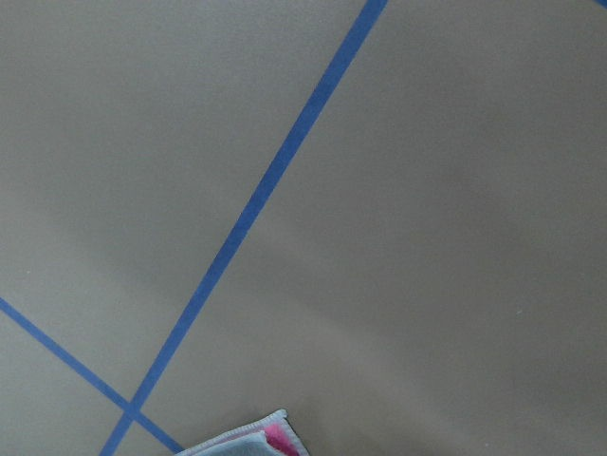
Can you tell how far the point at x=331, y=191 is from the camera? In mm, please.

Around 267 mm.

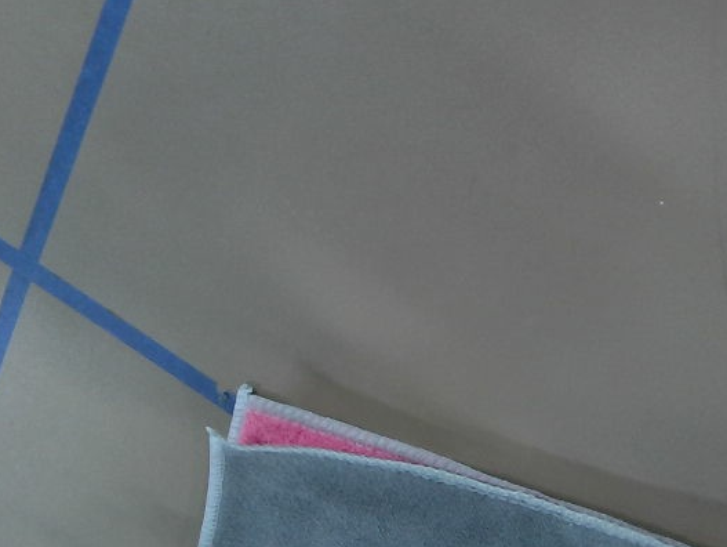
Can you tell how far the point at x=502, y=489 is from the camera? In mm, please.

Around 247 mm.

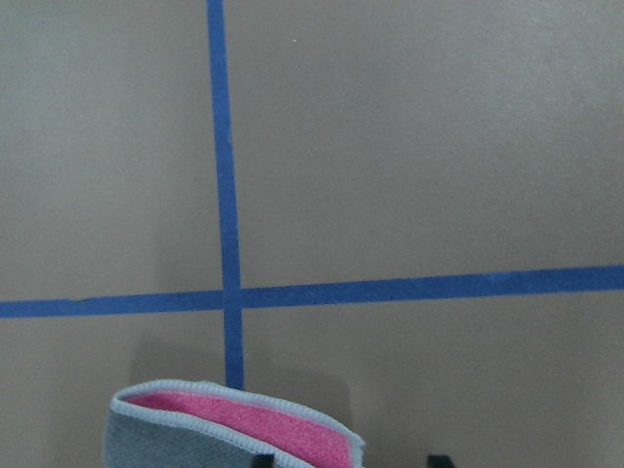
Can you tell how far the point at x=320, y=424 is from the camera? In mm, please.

Around 188 mm.

